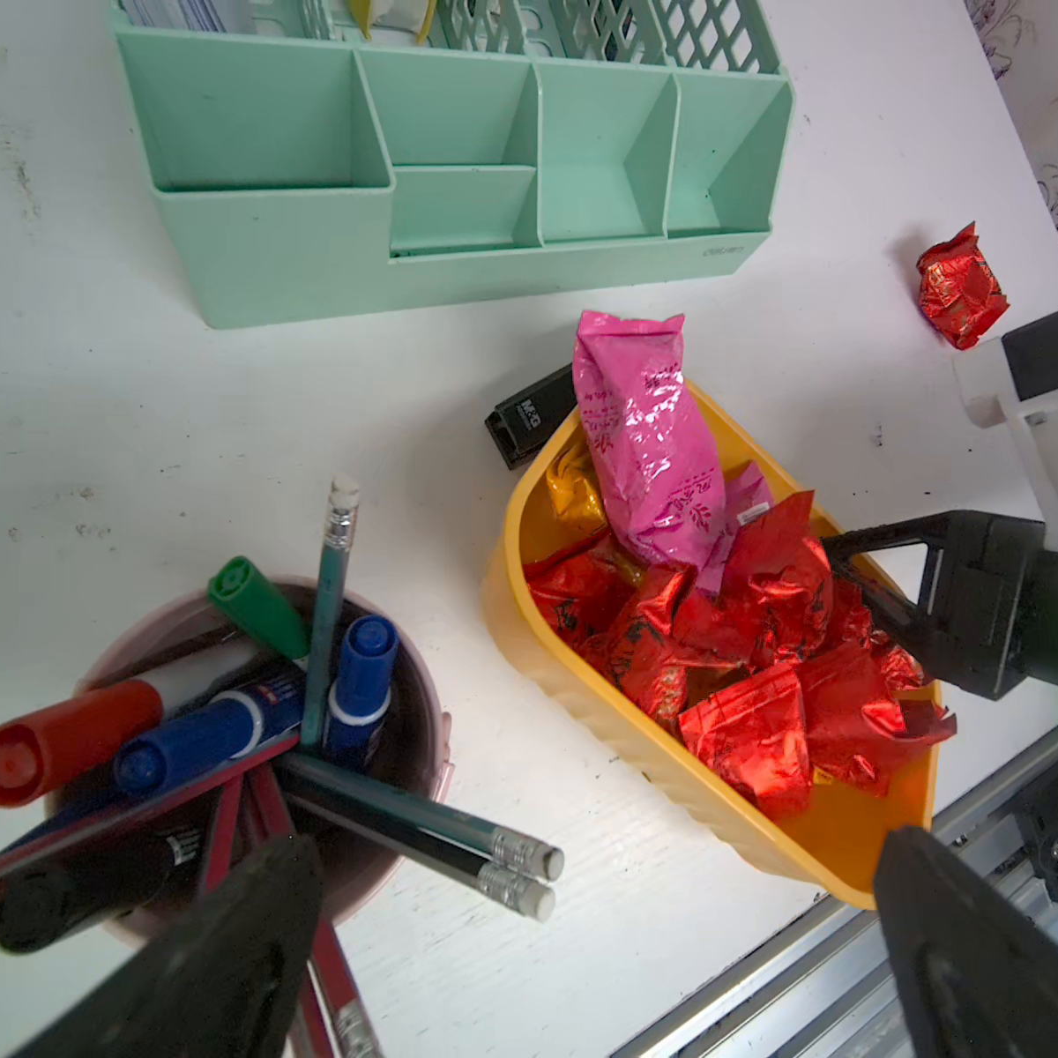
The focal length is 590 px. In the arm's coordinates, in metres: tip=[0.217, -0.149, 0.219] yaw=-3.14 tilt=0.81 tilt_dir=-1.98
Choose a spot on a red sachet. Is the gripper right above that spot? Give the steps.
Red sachet: at (745, 729)
Going straight down, the gripper lands at: (433, 746)
Offset right in the picture ≈ 0.117 m
Offset up in the picture ≈ 0.009 m
Picture right, in the arm's axes = (cos(yaw), sin(yaw)) = (cos(-3.14), sin(-3.14)) = (-1.000, -0.002)
Picture up, in the arm's axes = (-sin(yaw), cos(yaw)) = (0.002, -1.000)
Move = offset right × picture right + offset up × picture up = 0.117 × (-1.000, -0.002) + 0.009 × (0.002, -1.000) = (-0.117, -0.009) m
Goal = tip + move = (0.217, -0.149) + (-0.117, -0.009) = (0.100, -0.158) m
Length of the move = √((-0.117)² + (-0.009)²) = 0.117 m
Lined up (within 0.02 m)? 0.117 ≥ 0.02, so no
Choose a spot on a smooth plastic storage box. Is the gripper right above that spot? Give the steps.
Smooth plastic storage box: at (862, 817)
Going straight down, the gripper lands at: (433, 746)
Offset right in the picture ≈ 0.185 m
Offset up in the picture ≈ -0.029 m
Picture right, in the arm's axes = (cos(yaw), sin(yaw)) = (cos(-3.14), sin(-3.14)) = (-1.000, -0.002)
Picture up, in the arm's axes = (-sin(yaw), cos(yaw)) = (0.002, -1.000)
Move = offset right × picture right + offset up × picture up = 0.185 × (-1.000, -0.002) + (-0.029) × (0.002, -1.000) = (-0.185, 0.029) m
Goal = tip + move = (0.217, -0.149) + (-0.185, 0.029) = (0.032, -0.120) m
Length of the move = √((-0.185)² + 0.029²) = 0.187 m
Lined up (within 0.02 m)? 0.187 ≥ 0.02, so no
